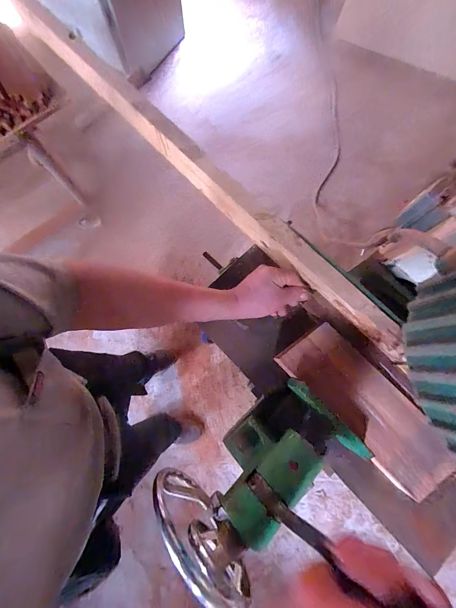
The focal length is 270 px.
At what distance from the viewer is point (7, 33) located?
741 millimetres

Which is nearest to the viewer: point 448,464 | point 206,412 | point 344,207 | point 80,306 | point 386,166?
point 80,306

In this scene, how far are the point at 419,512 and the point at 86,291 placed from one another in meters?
0.567

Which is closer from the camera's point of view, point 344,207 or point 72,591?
point 72,591

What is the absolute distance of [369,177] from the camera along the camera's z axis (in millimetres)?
1939

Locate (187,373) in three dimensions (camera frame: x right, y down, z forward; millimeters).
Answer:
(-198, 325, 1313)

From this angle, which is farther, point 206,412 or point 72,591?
point 206,412

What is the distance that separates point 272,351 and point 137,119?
496mm

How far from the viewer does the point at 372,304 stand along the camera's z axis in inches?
16.37

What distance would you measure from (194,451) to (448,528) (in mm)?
922

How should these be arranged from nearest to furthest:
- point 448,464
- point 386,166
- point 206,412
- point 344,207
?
point 448,464, point 206,412, point 344,207, point 386,166

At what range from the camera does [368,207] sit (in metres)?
1.449

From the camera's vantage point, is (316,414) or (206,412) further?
(206,412)

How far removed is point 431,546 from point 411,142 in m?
2.115

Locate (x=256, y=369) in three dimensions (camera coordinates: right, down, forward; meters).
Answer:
(0.048, 0.108, 0.477)

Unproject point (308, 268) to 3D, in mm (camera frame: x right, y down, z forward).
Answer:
(125, -58, 436)

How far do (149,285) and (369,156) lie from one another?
2123 mm

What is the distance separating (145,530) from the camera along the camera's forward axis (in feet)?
4.440

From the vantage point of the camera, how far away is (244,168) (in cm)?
170.9

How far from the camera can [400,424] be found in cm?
42.1

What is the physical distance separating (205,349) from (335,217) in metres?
0.996

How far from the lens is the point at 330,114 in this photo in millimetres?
1659

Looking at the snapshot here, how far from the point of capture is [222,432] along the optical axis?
1219 mm
